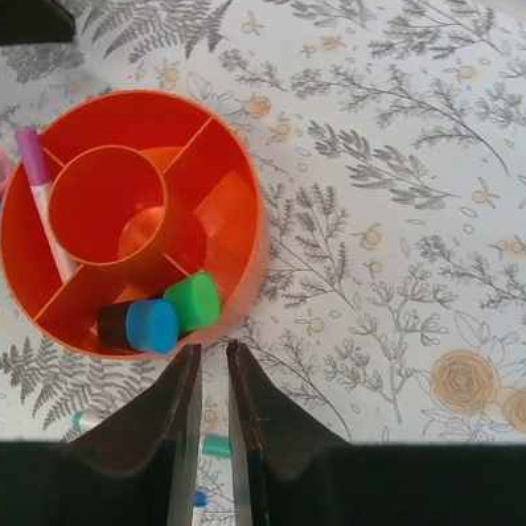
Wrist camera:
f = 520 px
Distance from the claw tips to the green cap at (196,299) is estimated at 10 cm.
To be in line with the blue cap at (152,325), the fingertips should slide 3 cm left.
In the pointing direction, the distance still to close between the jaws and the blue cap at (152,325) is 6 cm.
